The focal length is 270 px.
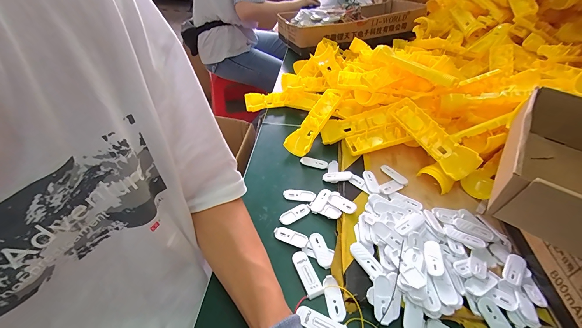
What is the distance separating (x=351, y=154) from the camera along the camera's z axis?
0.469m

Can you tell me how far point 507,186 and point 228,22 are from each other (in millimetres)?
1168

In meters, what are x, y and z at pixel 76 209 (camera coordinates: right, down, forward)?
(-0.181, 0.038, 0.225)

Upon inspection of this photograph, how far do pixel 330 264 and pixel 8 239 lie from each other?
30.7cm

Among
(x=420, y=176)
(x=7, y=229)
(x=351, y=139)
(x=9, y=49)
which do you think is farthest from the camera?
(x=351, y=139)

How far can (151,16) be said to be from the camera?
23.3 centimetres

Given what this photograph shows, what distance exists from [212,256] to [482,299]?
306 millimetres

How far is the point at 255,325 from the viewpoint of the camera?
0.248 meters

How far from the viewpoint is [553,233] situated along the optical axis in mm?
252

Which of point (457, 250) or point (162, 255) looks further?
point (457, 250)

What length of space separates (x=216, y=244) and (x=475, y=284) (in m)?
0.301

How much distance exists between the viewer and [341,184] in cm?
43.3

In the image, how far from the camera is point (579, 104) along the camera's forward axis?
1.079 ft

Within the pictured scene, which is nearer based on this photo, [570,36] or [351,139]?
[351,139]

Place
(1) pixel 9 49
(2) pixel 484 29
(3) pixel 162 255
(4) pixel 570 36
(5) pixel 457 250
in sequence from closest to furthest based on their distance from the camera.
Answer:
1. (1) pixel 9 49
2. (3) pixel 162 255
3. (5) pixel 457 250
4. (4) pixel 570 36
5. (2) pixel 484 29

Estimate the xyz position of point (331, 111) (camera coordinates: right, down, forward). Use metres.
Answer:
(0.077, -0.100, 0.512)

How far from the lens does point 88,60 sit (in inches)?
7.48

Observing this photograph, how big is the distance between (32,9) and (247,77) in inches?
43.97

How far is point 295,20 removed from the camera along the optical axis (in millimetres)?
814

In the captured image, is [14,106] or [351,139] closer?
[14,106]

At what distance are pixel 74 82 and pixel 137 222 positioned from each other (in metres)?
0.136

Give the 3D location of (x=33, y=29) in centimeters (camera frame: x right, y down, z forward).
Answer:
(-15.8, -8.3, 16.4)

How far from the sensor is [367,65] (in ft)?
1.898
